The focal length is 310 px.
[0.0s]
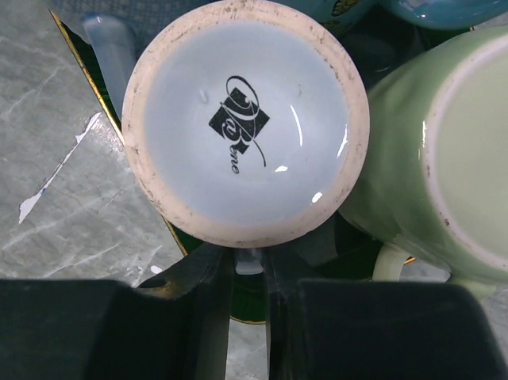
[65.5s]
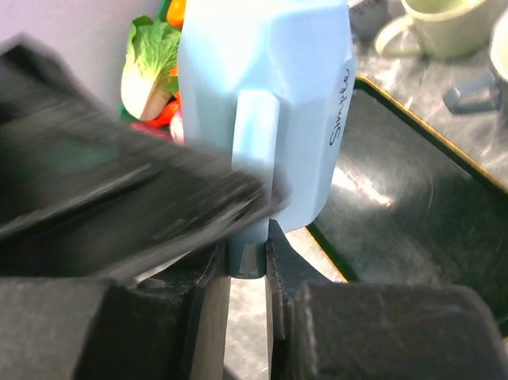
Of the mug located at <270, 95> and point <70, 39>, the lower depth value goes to the mug located at <270, 95>.
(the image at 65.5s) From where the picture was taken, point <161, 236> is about 7.3 cm away.
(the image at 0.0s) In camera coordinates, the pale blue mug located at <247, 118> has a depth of 9.0 cm.
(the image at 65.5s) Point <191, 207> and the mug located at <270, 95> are 5.2 cm apart.
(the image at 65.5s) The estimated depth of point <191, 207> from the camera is 7.4 cm.
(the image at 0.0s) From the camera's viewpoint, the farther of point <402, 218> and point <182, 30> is point <402, 218>.
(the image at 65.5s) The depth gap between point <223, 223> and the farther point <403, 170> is 28.2 cm.
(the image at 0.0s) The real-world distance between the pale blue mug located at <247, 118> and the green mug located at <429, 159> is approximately 5.2 cm.
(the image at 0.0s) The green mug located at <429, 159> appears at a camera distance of 8.7 cm.
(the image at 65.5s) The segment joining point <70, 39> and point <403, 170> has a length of 59.2 cm.
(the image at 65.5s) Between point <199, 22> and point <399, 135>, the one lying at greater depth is point <399, 135>.
